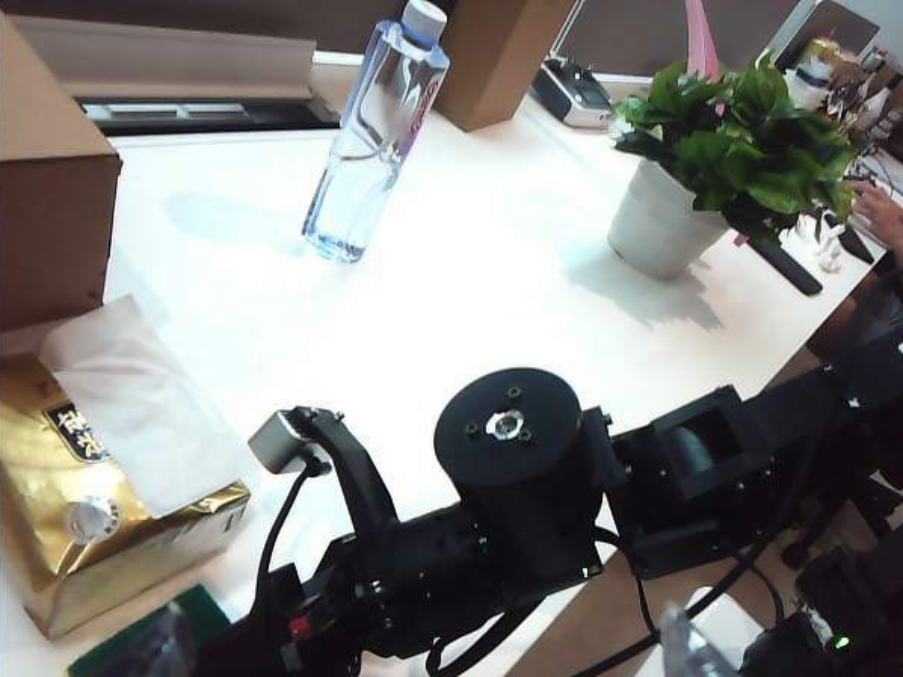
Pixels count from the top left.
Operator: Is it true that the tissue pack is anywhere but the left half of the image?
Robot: no
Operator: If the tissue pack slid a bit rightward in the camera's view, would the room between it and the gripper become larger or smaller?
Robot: smaller
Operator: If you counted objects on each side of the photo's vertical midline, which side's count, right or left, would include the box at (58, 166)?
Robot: left
